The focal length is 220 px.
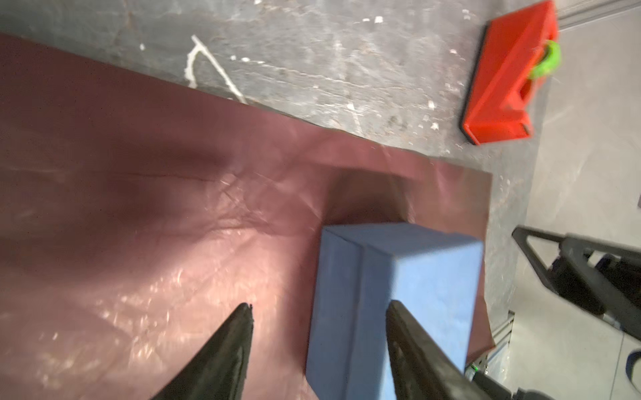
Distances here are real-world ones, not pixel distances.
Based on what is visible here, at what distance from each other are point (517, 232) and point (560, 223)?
18.73 inches

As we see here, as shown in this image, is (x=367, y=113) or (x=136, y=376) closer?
(x=136, y=376)

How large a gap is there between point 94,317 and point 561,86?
3.024 feet

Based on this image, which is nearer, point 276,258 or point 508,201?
point 276,258

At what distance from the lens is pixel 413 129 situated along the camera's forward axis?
0.806 ft

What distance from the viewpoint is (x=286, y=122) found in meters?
0.16

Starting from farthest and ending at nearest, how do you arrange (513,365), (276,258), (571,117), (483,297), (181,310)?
(513,365) → (571,117) → (483,297) → (276,258) → (181,310)

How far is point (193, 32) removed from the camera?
121mm

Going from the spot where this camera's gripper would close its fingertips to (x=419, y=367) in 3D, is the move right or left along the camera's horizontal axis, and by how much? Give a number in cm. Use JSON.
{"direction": "right", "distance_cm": 2.8}

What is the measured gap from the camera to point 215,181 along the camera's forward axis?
136 mm

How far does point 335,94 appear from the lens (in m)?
0.18

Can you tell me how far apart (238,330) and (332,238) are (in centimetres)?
10.7

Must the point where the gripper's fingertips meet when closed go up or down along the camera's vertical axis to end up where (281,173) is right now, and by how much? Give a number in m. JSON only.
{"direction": "up", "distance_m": 0.062}

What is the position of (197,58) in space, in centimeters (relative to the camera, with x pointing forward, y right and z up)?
(12.3, -6.8, 6.8)

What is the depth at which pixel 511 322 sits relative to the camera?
61.8 cm

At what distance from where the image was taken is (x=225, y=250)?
0.14m

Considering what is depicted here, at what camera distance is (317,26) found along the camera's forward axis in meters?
0.16

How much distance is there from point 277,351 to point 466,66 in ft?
1.23

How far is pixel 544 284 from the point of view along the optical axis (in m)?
0.26

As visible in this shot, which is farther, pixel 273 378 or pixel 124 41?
pixel 273 378

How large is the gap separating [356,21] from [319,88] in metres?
0.07

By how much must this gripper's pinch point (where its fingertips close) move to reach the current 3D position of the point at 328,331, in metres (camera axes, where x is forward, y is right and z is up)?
(0.082, 0.007, -0.053)

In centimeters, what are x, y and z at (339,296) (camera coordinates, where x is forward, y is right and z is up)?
(16.9, 1.5, -7.5)

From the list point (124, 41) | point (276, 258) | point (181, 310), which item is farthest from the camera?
point (276, 258)

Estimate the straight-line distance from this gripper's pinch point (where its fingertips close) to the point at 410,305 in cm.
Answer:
8.0

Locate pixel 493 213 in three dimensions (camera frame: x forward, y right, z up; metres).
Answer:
(0.430, 0.333, -0.043)

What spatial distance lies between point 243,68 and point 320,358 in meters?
0.21
